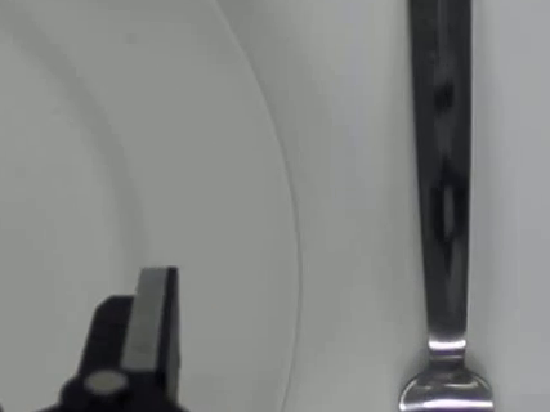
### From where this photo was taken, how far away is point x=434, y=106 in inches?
8.7 inches.

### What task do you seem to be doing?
Perhaps setting or clearing a table

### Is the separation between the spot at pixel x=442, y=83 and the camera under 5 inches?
No.

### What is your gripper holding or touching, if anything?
Nothing that can be seen

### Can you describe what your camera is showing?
A pale plate lies on a light surface beside a shiny metal utensil with its lower end cut off by the frame, and a dark gripper finger pokes in at the lower left.

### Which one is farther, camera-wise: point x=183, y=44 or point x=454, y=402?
Point x=454, y=402.

